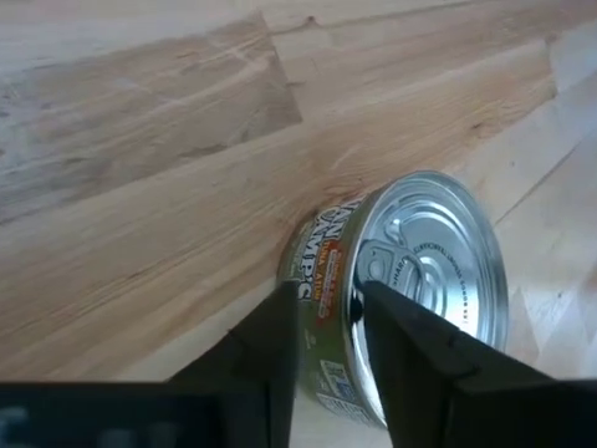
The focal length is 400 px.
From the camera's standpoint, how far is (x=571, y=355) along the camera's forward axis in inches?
10.78

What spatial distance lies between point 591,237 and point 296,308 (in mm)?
329

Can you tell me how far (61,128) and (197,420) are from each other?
0.090 meters

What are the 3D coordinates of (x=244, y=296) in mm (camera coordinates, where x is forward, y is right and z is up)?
(125, -17, -23)

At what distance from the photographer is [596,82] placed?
1.206 feet

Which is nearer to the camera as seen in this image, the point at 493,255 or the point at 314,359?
the point at 314,359

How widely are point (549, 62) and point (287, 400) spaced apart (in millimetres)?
333

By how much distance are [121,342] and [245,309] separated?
3.7 cm

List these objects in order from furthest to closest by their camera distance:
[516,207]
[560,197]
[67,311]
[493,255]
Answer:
[560,197] → [516,207] → [493,255] → [67,311]

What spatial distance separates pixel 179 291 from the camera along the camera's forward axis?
113 mm

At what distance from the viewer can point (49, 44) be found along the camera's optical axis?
0.325 ft

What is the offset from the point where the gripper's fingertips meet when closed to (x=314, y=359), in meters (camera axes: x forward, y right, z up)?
(0.003, -0.006, -0.018)

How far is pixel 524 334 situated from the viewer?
0.771 ft

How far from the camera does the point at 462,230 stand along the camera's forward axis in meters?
0.142

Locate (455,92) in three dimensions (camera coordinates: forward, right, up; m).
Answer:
(0.214, 0.084, 0.070)

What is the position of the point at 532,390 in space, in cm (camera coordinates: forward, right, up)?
(4.3, 2.5, -1.8)

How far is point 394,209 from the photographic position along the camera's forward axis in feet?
0.401

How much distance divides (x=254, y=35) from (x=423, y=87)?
0.096 metres

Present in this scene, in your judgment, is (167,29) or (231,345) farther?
(167,29)

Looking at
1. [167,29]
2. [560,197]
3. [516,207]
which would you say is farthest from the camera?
[560,197]

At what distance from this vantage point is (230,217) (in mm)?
125

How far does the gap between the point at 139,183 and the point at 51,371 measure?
0.165ft

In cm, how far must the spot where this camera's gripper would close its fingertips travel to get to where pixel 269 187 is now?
4.6

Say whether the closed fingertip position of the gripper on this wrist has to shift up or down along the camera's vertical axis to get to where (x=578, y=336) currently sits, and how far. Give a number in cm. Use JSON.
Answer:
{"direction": "down", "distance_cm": 6.0}

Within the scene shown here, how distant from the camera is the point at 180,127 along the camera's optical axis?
0.387 ft

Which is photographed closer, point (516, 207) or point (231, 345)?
point (231, 345)

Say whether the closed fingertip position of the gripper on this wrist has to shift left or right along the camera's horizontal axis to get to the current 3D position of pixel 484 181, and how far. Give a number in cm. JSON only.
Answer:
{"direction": "right", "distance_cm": 9.3}
